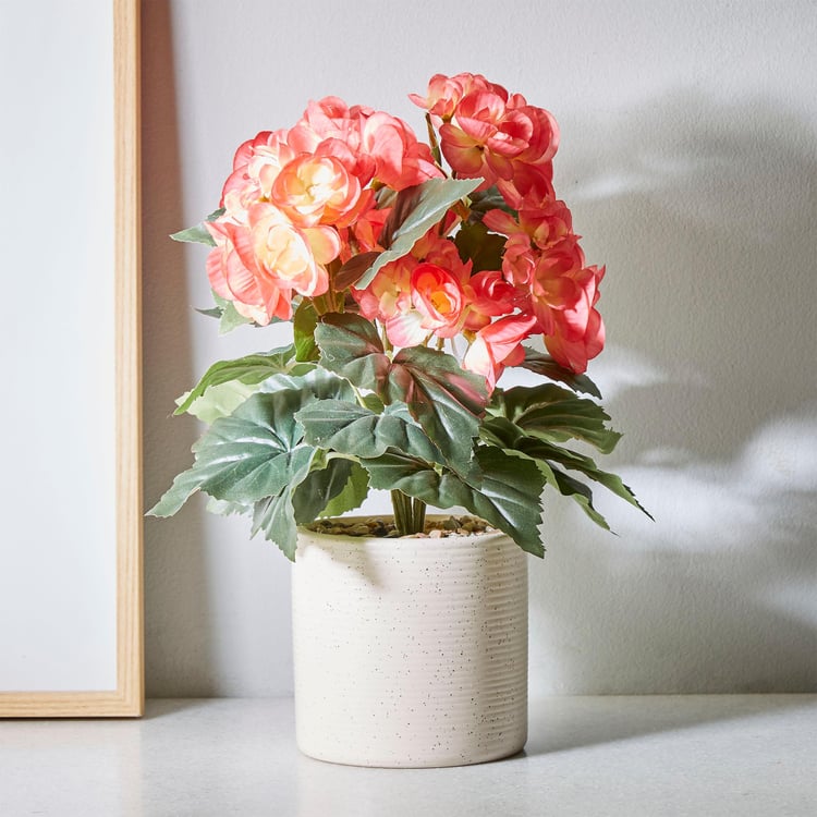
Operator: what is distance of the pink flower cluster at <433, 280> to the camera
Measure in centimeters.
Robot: 84.0 centimeters
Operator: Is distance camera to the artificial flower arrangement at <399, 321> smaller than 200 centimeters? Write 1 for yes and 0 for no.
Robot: 1
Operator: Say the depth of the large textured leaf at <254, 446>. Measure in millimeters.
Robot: 877 millimeters
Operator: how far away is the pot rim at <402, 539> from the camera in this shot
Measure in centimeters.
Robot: 87.4 centimeters
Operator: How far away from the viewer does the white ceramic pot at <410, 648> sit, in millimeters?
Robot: 869 millimeters
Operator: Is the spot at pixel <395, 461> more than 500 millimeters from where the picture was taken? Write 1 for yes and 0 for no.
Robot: 1
